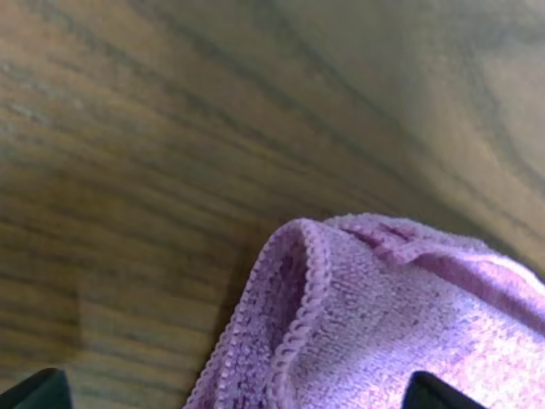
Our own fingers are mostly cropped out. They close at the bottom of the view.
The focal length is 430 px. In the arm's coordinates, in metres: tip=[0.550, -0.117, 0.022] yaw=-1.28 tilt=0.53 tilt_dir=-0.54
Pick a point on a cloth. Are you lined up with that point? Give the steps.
Cloth: at (381, 299)
Spot straight below the gripper: (188, 349)
Offset right in the image ≈ 0.053 m
Offset up in the image ≈ 0.013 m
Image right, in the arm's axes = (cos(yaw), sin(yaw)) = (cos(-1.28), sin(-1.28)) = (0.287, -0.958)
Image up, in the arm's axes = (-sin(yaw), cos(yaw)) = (0.958, 0.287)
Move = offset right * image right + offset up * image up = 0.053 * (0.287, -0.958) + 0.013 * (0.958, 0.287) = (0.028, -0.047) m
Goal = tip + move = (0.550, -0.117) + (0.028, -0.047) = (0.578, -0.164) m
Length of the move = sqrt(0.028^2 + (-0.047)^2) = 0.055 m
Lined up (within 0.02 m)? 0.055 >= 0.02, so no
